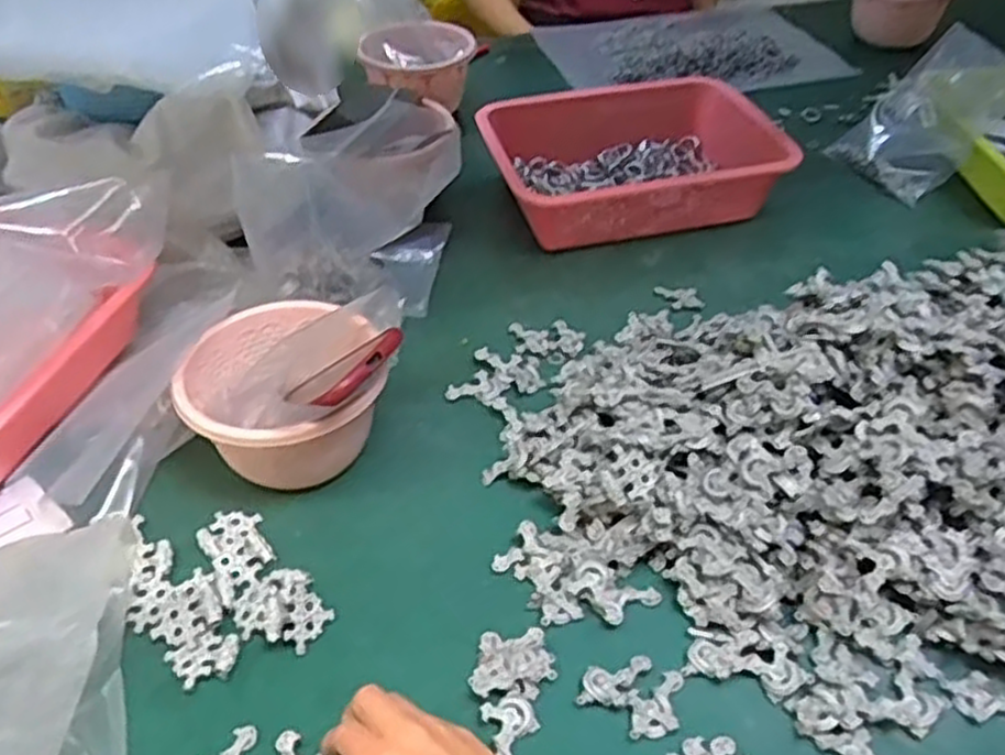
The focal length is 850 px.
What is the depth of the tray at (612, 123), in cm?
93.9
